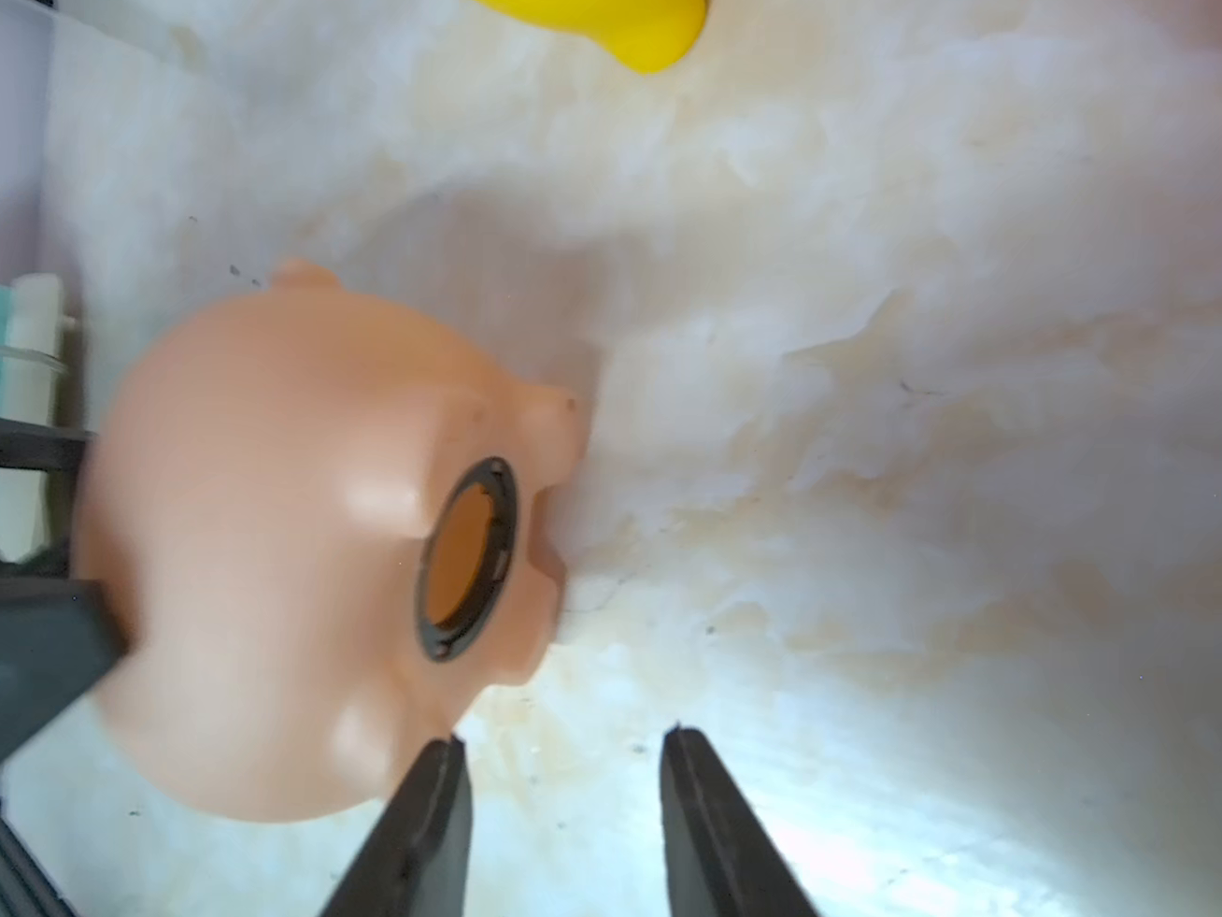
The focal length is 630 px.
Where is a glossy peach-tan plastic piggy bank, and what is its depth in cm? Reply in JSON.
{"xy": [320, 462], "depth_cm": 11.2}
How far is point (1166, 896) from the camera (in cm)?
10.3
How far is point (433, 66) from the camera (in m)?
0.24
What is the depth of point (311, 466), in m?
0.11
